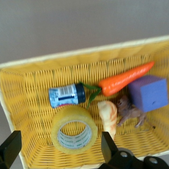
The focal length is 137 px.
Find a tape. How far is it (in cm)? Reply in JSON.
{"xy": [75, 129], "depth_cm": 37.6}
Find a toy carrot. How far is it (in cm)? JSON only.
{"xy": [126, 79], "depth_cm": 31.2}
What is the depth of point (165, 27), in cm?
31.5
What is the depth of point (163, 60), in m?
0.308
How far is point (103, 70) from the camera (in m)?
0.328
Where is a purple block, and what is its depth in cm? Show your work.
Location: (148, 93)
Edges: (145, 75), (152, 110)
Apparent size = √((152 - 145)² + (110 - 75)²) = 36 px
Actual size ≈ 7.9 cm
Distance = focal length · actual size / apparent size = 137 · 7.9 / 36 = 30.1 cm
